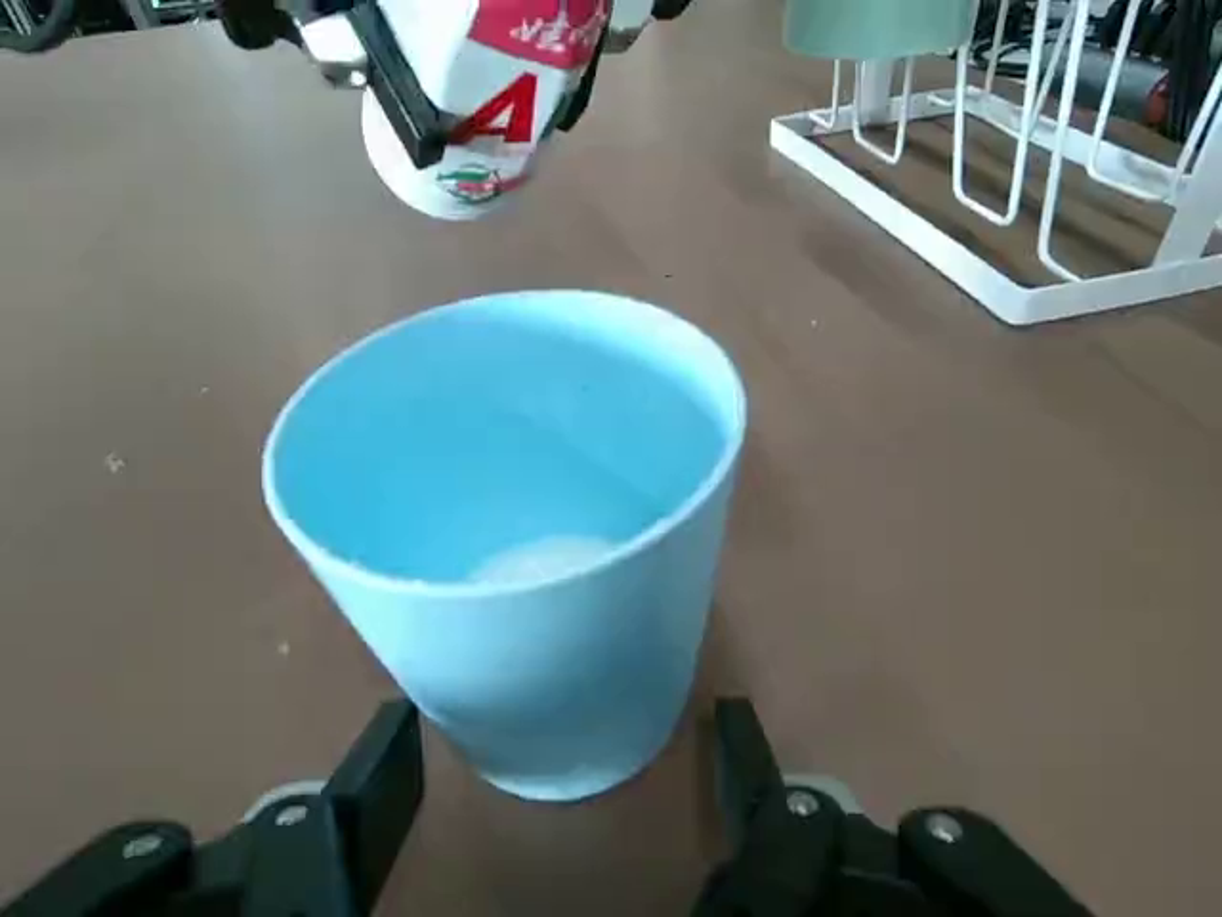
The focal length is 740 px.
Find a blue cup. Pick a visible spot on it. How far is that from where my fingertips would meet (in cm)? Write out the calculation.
Where the fingertips would meet: at (573, 721), depth ≈ 15.6 cm
Blue cup: at (499, 478), depth ≈ 16.1 cm
Forward = object depth − fingertip depth = 16.1 − 15.6 = 0.5 cm
Right of the fingertips ≈ -1.6 cm
Down from the fingertips ≈ -5.1 cm
Total distance = √(forward² + right² + down²) = √(0.5² + (-1.6)² + (-5.1)²) = 5.4 cm
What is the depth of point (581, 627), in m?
0.101
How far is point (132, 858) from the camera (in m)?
0.094
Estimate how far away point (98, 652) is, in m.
0.192
